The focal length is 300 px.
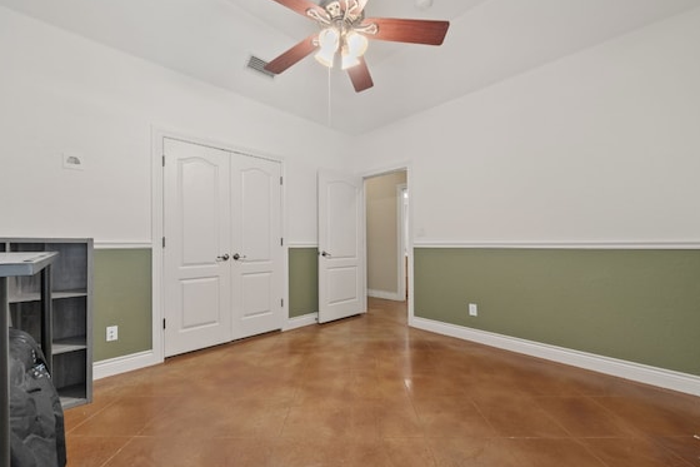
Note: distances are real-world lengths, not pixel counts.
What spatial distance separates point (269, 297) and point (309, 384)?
1.46m

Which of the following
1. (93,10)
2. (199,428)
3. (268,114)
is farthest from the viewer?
(268,114)

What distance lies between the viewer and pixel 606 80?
2.43 meters

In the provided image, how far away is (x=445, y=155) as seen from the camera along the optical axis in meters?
3.45

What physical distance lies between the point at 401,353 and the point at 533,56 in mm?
2883

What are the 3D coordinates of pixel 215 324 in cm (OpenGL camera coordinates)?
(-135, -92, -295)

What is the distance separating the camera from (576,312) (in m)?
2.52

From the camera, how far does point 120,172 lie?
245 cm

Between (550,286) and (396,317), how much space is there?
6.50ft

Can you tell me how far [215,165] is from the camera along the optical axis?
9.89 feet

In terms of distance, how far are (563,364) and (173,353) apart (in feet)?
11.1

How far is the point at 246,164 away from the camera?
3.27 metres

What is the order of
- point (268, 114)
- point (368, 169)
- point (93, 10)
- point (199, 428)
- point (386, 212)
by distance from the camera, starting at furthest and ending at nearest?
point (386, 212), point (368, 169), point (268, 114), point (93, 10), point (199, 428)

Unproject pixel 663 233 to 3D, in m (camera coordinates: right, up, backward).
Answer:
(2.22, -0.01, -2.19)

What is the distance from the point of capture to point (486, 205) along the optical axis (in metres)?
3.11

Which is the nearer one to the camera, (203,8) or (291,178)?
(203,8)

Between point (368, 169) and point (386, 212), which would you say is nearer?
point (368, 169)

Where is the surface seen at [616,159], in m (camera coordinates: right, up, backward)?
(2.03, 0.56, -2.37)

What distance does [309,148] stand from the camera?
3924 millimetres

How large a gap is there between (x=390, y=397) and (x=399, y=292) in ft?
11.4

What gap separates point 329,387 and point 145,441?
110cm

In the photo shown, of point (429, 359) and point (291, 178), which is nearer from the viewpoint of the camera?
point (429, 359)

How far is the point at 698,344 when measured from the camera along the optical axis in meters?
2.05
